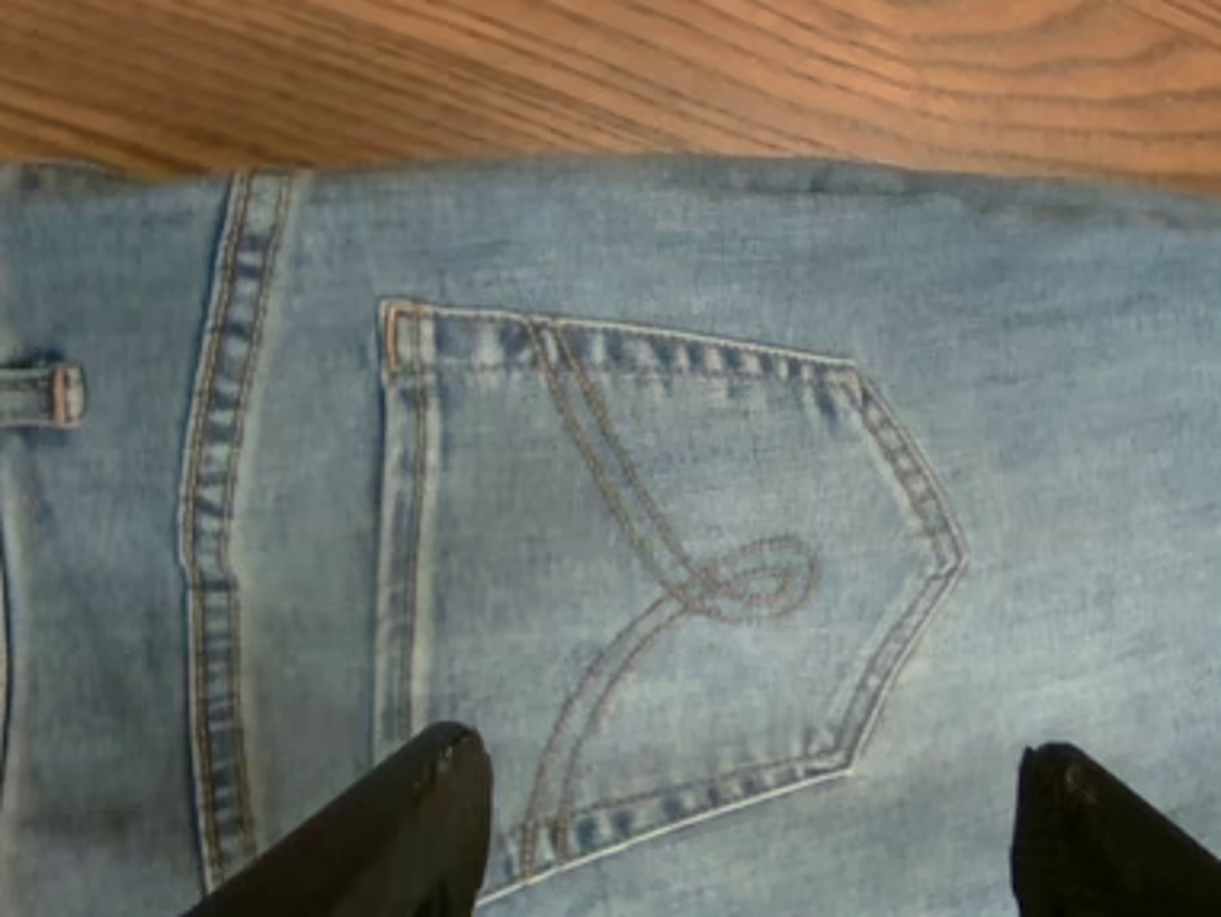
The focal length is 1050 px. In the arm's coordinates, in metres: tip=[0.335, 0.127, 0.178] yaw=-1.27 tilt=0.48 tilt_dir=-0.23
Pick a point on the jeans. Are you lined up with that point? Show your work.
Jeans: pixel (796, 479)
Where the gripper would land: (585, 521)
Error right in the image ~ 0.057 m
Error up in the image ~ 0.008 m
Image right, in the arm's axes = (cos(yaw), sin(yaw)) = (cos(-1.27), sin(-1.27)) = (0.296, -0.955)
Image up, in the arm's axes = (-sin(yaw), cos(yaw)) = (0.955, 0.296)
Move = error right * image right + error up * image up = 0.057 * (0.296, -0.955) + 0.008 * (0.955, 0.296) = (0.025, -0.052) m
New position = tip + move = (0.335, 0.127) + (0.025, -0.052) = (0.360, 0.075) m
Distance to move = sqrt(0.025**2 + (-0.052)**2) = 0.058 m
Lined up (within 0.02 m)? 0.058 >= 0.02, so no
